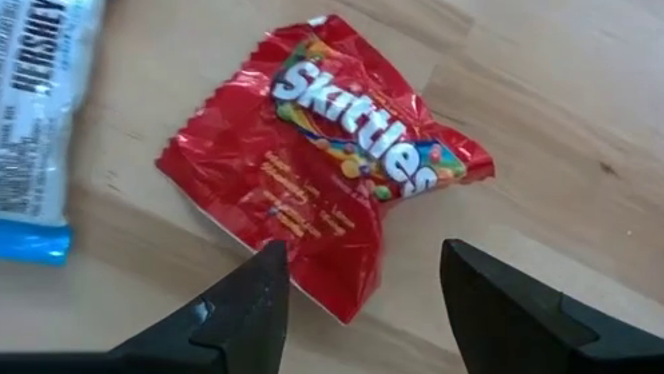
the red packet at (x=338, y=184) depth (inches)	4.7
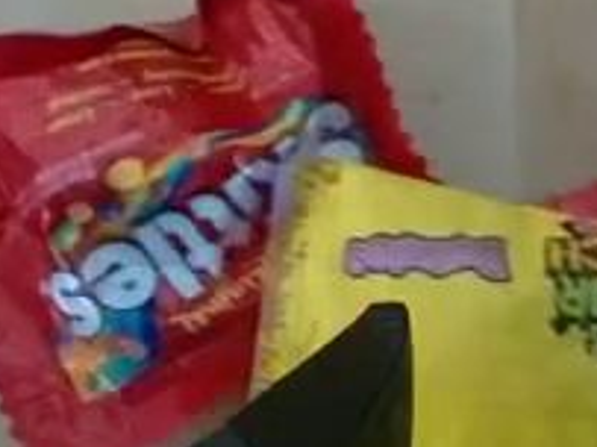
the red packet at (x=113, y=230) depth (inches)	5.8
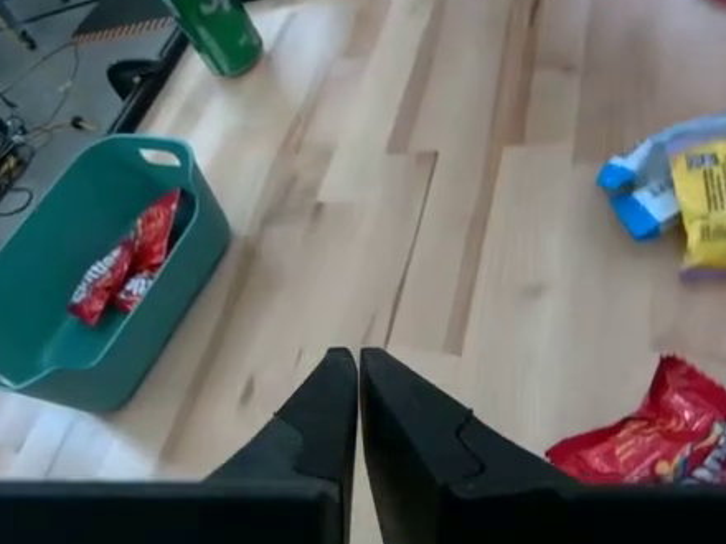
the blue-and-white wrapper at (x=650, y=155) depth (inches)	11.8
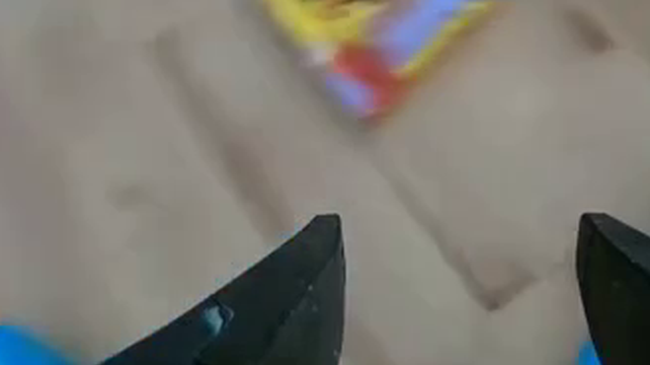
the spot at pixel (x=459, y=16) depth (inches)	8.0
